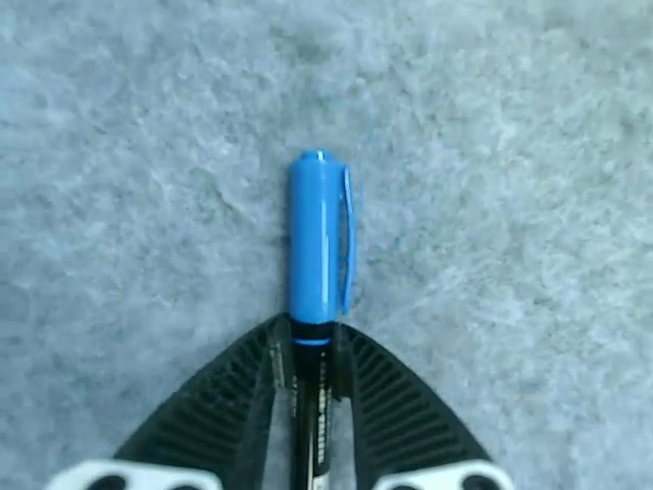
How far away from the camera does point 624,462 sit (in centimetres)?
13.0

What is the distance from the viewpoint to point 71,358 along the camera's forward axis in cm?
12.0

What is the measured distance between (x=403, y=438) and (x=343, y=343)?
28 millimetres

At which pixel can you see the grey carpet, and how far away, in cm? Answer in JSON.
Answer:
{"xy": [122, 123], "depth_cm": 11.1}

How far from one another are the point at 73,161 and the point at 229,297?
5.0 centimetres

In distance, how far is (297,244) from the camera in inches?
4.40

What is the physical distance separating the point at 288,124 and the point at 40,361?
8.9cm

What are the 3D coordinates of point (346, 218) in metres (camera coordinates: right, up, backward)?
(0.002, 0.007, -0.116)

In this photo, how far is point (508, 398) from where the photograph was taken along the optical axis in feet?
0.41

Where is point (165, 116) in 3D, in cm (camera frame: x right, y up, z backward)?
(-4.1, 3.1, -11.1)

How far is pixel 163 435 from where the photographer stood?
0.08m

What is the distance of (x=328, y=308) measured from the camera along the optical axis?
0.11m

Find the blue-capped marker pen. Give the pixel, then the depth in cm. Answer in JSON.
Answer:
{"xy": [317, 235], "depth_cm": 11.0}

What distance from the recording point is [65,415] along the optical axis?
123 millimetres

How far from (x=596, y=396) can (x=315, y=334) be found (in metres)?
0.08

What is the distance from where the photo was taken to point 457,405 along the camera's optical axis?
12.5cm
